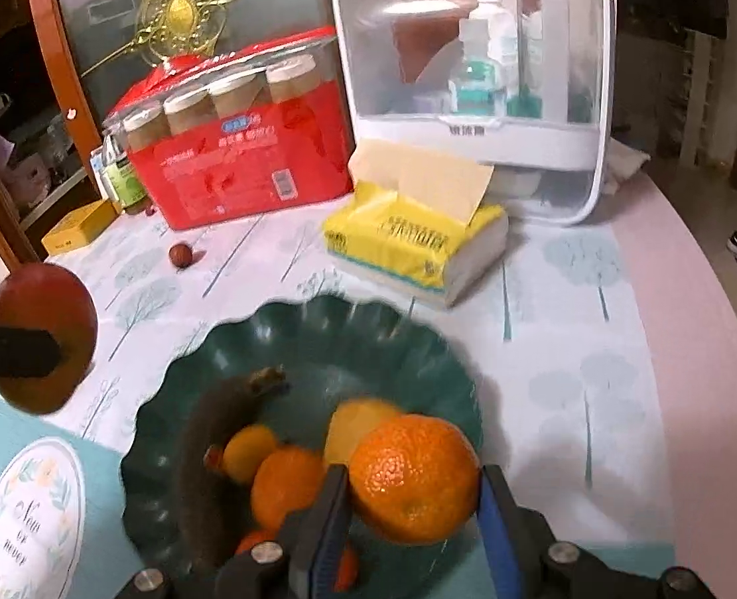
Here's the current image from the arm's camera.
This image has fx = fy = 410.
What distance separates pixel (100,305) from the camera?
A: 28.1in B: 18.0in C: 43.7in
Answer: B
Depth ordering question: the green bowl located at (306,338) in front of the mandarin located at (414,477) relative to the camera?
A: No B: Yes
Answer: A
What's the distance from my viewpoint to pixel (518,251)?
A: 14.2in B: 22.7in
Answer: A
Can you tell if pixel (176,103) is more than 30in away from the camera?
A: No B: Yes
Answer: A
